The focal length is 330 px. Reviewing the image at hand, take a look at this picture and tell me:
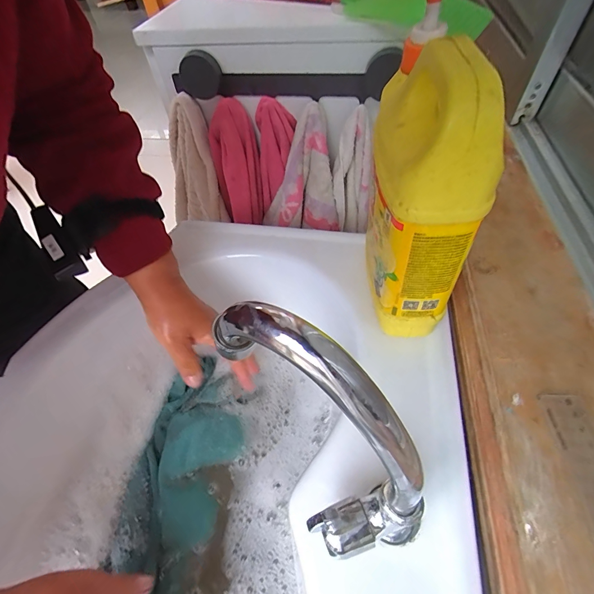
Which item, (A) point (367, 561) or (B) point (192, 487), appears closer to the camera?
(A) point (367, 561)

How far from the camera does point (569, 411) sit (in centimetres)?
23.3

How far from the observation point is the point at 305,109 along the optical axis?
17.19 inches

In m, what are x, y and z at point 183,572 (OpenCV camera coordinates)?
(-0.107, 0.260, 0.310)

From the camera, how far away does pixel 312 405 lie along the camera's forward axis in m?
0.41

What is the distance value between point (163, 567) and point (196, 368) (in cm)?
18.5

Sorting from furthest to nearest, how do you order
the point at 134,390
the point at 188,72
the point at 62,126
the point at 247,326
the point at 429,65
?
1. the point at 188,72
2. the point at 134,390
3. the point at 62,126
4. the point at 429,65
5. the point at 247,326

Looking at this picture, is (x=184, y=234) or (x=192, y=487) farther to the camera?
(x=184, y=234)

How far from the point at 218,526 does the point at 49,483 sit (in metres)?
0.17

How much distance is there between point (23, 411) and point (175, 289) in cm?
19.9

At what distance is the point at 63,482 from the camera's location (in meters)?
0.34

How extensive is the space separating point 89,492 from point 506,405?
0.40 meters

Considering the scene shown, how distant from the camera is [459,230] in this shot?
209 mm

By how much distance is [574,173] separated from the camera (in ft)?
1.20

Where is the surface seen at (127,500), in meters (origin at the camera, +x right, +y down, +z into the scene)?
(-0.178, 0.213, 0.345)

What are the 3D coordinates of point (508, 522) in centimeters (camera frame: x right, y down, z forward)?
(13.4, 14.3, 20.9)

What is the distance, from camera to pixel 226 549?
1.068 ft

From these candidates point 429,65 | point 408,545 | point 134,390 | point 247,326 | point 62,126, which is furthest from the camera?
point 134,390

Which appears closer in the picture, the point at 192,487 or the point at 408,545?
the point at 408,545

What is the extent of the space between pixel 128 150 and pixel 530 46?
51.9 centimetres

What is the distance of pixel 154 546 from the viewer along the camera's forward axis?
0.32 metres

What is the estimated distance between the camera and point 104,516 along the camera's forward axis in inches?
13.12

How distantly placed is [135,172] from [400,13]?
1.151 ft
